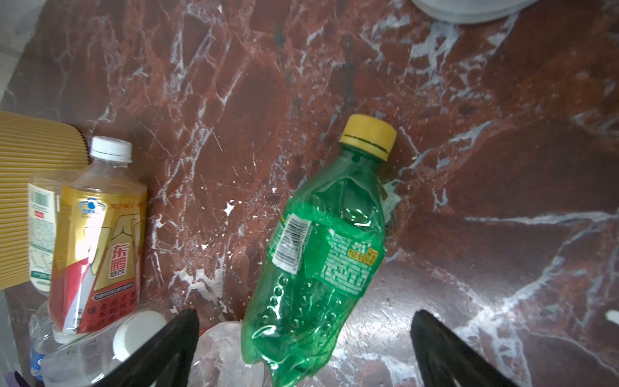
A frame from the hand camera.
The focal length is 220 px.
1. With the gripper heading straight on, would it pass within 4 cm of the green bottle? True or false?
True
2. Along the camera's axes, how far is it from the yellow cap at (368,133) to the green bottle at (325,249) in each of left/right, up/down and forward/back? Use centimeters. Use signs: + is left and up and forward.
2.2, -6.2, 1.5
